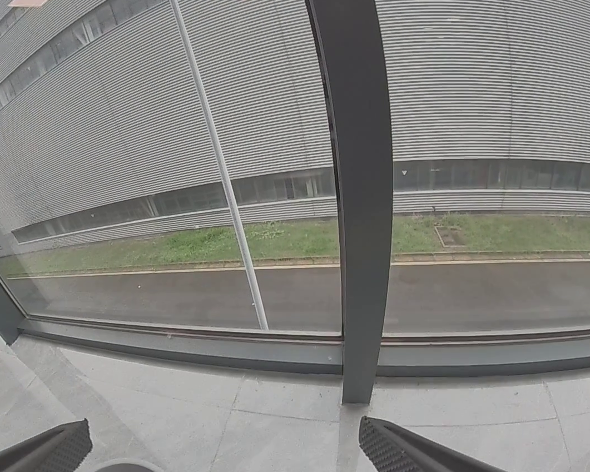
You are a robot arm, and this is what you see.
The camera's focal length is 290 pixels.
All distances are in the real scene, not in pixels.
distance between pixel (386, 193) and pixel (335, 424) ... 51.5 cm
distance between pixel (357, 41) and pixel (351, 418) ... 68.7 cm
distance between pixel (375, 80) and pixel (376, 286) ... 28.4 cm
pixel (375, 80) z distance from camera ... 30.9 cm
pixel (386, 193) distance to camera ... 37.5 cm
